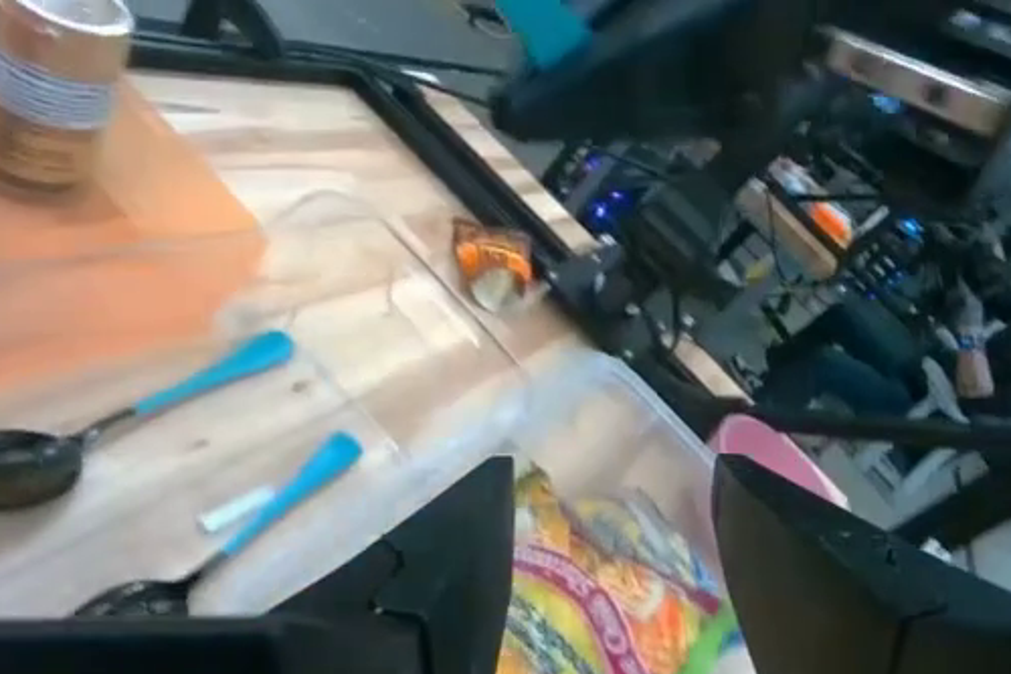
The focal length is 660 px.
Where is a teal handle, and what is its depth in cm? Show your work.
Location: (265, 351)
Opposite edges: (139, 401), (292, 340)
Span in pixels = √((292 − 139)² + (401 − 340)²) = 165 px
Physical span ≈ 9.8 cm
Depth = focal length × physical span / span in pixels = 660 × 9.8 / 165 = 39.2 cm
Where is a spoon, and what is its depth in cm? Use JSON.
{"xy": [1, 468], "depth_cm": 25.3}
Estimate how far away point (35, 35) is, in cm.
30.8
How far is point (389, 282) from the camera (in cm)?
52.9
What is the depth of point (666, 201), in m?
0.596
